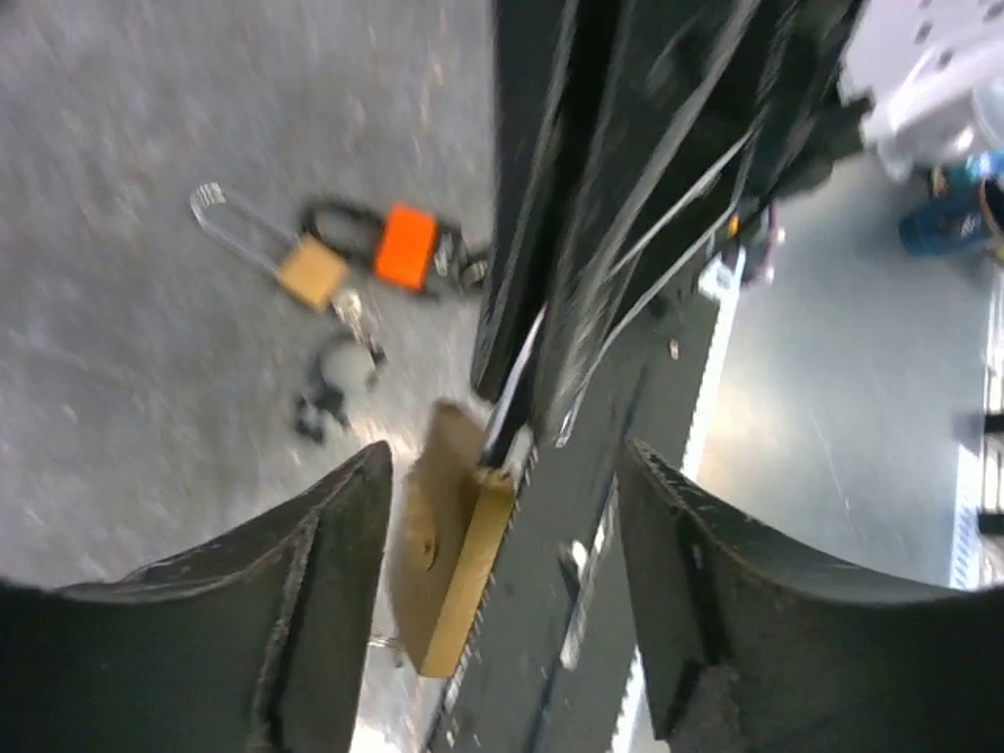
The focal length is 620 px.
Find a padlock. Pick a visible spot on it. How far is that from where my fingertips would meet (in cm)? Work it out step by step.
Where the fingertips would meet: pixel (504, 455), depth ~ 14.9 cm
Padlock: pixel (311, 273), depth ~ 31.6 cm
Ahead = object depth - fingertip depth = 31.6 - 14.9 = 16.7 cm
Right of the fingertips ~ -10.1 cm
Down from the fingertips ~ -7.3 cm
Distance = sqrt(ahead**2 + right**2 + down**2) = sqrt(16.7**2 + (-10.1)**2 + (-7.3)**2) = 20.8 cm
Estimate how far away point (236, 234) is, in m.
0.312
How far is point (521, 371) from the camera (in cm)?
13.6
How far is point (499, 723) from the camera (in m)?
0.335
